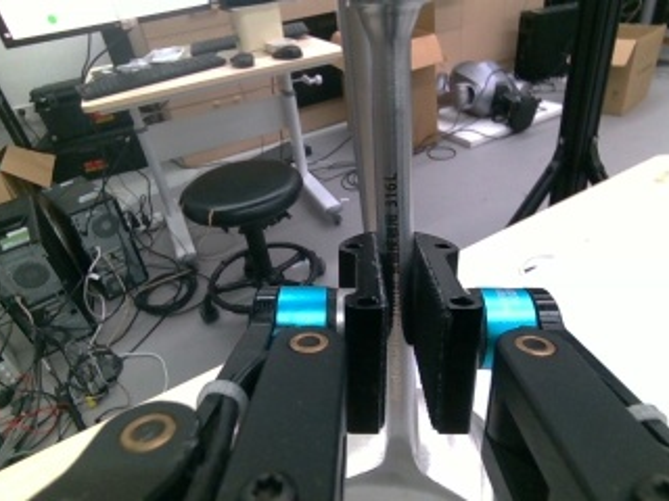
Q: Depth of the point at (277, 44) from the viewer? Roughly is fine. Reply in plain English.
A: Depth: 5 ft.
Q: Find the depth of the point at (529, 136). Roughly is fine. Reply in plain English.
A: The camera is 8 ft from the point at (529, 136).
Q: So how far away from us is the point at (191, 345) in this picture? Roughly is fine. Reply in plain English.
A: Somewhere near 4 ft.
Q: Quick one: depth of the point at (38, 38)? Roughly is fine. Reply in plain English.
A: That's 4 ft.
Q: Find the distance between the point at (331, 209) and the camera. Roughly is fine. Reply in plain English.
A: The camera is 6 ft from the point at (331, 209).
